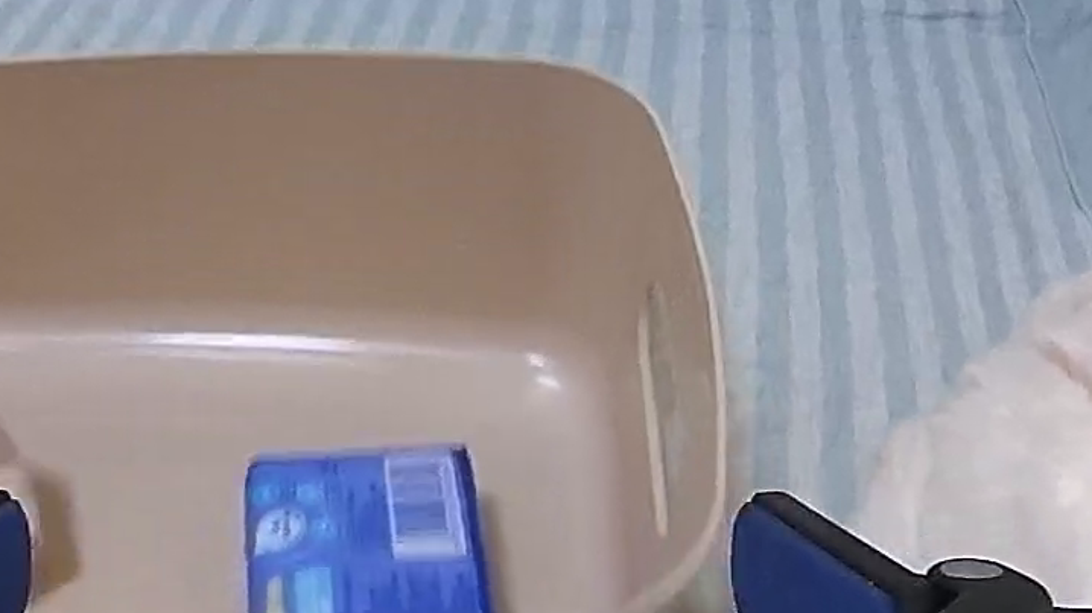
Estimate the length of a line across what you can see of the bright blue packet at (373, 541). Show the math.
Physical size ≈ 6.8 cm
Edge pixels: (242, 549), (483, 536)
Size in the image = sqrt((483 - 242)^2 + (549 - 536)^2) = 241 px
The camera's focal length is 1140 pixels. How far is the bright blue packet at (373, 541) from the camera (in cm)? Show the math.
Depth = focal length * physical size / size in the image = 1140 * 6.8 / 241 = 32.2 cm
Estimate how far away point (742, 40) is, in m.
0.54
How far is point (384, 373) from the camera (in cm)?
40.3
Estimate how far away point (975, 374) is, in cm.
28.5
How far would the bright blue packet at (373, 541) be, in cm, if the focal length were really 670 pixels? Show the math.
Depth = focal length * physical size / size in the image = 670 * 6.8 / 241 = 18.9 cm
